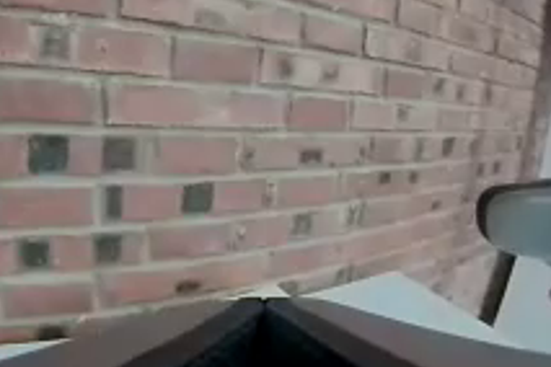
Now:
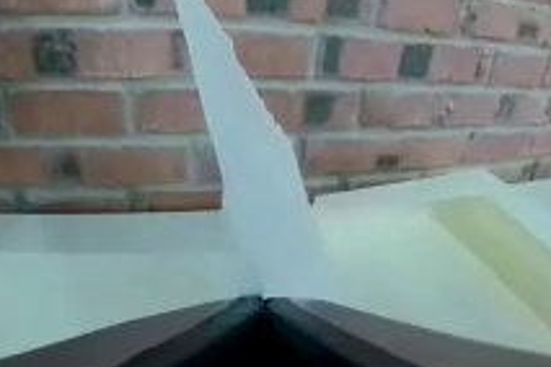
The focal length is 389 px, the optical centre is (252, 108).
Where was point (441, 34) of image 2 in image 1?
[219, 173]
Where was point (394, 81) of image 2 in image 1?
[179, 217]
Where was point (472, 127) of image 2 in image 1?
[269, 247]
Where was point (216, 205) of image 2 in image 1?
[26, 337]
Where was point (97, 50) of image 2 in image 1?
out of view
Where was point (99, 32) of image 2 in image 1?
out of view
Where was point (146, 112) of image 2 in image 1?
out of view
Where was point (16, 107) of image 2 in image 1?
out of view
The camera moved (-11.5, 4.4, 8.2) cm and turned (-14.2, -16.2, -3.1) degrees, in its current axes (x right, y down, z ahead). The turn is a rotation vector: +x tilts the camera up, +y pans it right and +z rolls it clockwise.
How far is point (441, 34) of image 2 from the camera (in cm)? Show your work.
Match in image 1: (219, 173)
Lens distortion: too large to triangulate
Estimated depth ≈ 41.1 cm
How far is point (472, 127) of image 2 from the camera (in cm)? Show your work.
Match in image 1: (269, 247)
Lens distortion: too large to triangulate
Estimated depth ≈ 47.9 cm
